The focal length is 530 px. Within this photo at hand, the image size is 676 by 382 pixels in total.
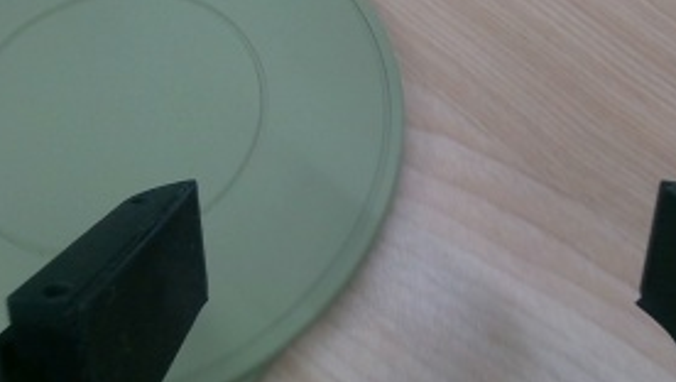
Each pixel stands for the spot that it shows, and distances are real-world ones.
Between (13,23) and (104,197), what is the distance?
0.212ft

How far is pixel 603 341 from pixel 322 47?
0.118 meters

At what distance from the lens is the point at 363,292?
14.8 cm

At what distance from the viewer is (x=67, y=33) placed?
6.35 inches

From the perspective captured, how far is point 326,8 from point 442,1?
0.042 meters

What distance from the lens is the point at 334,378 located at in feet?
0.463

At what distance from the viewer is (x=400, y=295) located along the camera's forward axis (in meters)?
0.148

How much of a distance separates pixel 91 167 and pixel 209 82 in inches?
1.56

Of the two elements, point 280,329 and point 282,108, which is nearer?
point 280,329

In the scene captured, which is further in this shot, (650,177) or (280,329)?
(650,177)

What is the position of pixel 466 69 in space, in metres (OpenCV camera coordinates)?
(0.043, -0.040, 0.172)

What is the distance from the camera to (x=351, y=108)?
157 millimetres

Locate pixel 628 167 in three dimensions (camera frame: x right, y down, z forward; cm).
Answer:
(9.0, -0.7, 15.8)

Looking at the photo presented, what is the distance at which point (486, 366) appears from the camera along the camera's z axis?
0.462 ft

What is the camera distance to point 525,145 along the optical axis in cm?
16.2

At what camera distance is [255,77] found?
16.0 centimetres

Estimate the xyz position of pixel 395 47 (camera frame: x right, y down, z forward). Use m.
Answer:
(0.019, -0.048, 0.175)

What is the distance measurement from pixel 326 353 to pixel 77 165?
83 millimetres

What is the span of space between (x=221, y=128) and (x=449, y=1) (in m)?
0.091

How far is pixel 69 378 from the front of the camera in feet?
0.209
